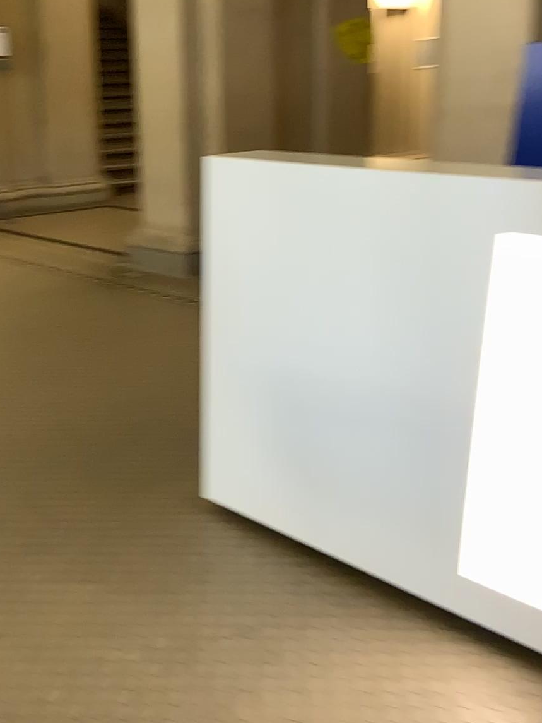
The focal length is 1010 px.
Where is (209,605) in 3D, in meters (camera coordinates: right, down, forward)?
(-0.17, 0.66, 2.75)

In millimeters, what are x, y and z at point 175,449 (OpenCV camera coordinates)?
(-362, 333, 3840)

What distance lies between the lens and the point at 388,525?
109 inches

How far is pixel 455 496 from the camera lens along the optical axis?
8.40 feet

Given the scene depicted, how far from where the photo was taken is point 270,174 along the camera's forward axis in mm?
2738

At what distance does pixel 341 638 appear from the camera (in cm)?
260

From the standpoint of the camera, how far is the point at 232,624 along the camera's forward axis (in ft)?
8.72

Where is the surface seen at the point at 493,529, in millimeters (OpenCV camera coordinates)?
(544, 412, 2525)

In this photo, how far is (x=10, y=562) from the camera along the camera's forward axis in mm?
2969

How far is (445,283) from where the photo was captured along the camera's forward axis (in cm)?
241

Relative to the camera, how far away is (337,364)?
2740mm

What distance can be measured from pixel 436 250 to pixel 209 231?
0.80m

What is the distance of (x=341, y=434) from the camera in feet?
9.19
